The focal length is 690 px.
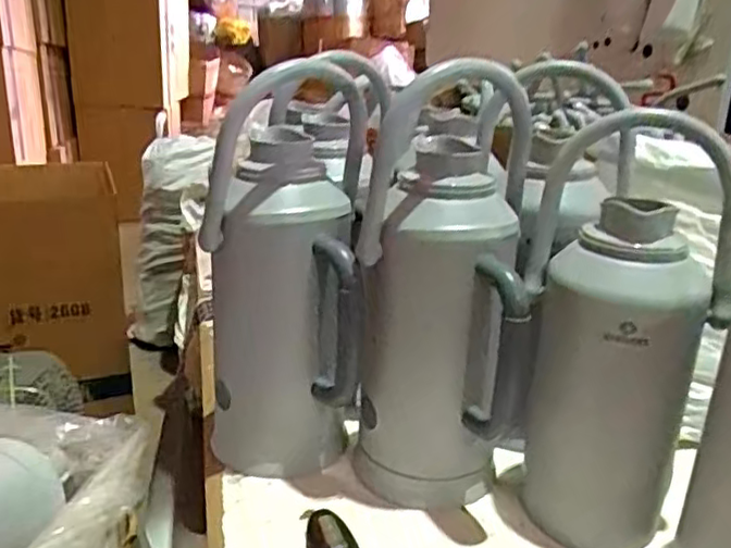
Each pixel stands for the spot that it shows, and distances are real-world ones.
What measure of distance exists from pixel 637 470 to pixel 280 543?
14.66 inches

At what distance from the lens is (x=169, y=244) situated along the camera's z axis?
2262mm

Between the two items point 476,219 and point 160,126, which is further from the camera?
point 160,126

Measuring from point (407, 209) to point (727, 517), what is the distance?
1.360 feet

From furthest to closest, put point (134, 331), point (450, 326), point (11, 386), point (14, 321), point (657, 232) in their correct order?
point (134, 331), point (14, 321), point (11, 386), point (450, 326), point (657, 232)

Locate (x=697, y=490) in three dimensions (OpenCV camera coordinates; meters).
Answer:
(0.321, 0.210, 0.671)

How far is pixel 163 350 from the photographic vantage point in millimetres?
2572

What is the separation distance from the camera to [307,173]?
2.362 ft

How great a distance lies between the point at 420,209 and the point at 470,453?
0.281 metres

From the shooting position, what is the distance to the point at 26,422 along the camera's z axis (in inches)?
41.39

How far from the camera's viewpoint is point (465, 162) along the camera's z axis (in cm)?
67.5

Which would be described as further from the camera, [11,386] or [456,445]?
[11,386]

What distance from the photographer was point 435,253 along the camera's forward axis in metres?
0.675

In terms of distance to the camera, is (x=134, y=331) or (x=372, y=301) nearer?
(x=372, y=301)

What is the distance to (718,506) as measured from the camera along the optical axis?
0.651m

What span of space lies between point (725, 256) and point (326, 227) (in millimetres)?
396

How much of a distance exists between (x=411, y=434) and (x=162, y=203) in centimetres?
160.8

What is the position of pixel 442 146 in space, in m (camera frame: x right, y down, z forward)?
(0.080, -0.133, 0.722)

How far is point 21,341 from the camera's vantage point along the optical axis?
6.239 ft

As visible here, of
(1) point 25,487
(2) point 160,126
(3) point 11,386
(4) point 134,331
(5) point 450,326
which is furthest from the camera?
(4) point 134,331

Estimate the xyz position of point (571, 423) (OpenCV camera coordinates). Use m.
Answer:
(0.205, 0.149, 0.691)

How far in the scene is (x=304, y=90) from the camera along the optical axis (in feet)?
2.808

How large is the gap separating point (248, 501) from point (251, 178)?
0.358 meters
